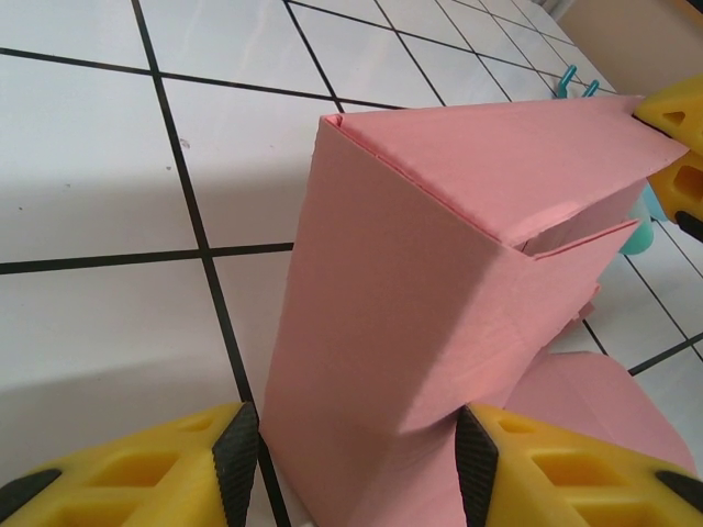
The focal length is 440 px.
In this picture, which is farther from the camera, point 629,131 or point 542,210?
point 629,131

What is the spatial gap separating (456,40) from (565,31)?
407 mm

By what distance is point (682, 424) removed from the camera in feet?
0.77

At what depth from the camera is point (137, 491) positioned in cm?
5.9

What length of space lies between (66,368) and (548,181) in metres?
0.13

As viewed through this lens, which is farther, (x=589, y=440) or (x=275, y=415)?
(x=275, y=415)

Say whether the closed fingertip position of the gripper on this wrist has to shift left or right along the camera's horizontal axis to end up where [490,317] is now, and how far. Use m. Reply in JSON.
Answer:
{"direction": "right", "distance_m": 0.021}

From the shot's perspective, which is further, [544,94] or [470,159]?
[544,94]

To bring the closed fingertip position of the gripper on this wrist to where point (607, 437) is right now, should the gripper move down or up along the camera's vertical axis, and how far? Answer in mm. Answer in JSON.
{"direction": "down", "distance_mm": 42}

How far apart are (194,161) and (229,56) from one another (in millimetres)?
85

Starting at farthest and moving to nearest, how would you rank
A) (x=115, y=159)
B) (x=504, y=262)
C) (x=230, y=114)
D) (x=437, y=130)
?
(x=230, y=114) > (x=115, y=159) > (x=437, y=130) > (x=504, y=262)

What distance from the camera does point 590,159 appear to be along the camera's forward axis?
0.09 m

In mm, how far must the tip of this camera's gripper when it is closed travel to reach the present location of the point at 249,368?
61

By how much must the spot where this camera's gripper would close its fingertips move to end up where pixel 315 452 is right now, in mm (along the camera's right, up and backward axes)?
(-10, -13, -16)

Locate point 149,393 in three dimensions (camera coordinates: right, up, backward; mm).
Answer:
(-58, -37, -126)

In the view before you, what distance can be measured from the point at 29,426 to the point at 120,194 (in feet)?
0.27

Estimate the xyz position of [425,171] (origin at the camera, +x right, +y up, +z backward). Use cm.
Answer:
(1.2, 1.4, -6.6)

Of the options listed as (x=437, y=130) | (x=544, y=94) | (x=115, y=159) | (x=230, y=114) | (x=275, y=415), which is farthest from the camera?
(x=544, y=94)

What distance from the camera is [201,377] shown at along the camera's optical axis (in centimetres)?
13.5

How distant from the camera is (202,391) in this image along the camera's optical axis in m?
0.13

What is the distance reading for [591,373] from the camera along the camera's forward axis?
0.711 ft

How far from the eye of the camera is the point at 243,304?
0.511 feet

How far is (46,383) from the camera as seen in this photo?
4.57 inches

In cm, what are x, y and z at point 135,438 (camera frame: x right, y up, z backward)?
(-3.7, -3.0, -7.4)

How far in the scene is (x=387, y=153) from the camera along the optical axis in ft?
0.23

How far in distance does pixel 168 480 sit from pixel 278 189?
148 millimetres

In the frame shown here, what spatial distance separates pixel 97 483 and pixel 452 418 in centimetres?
6.5
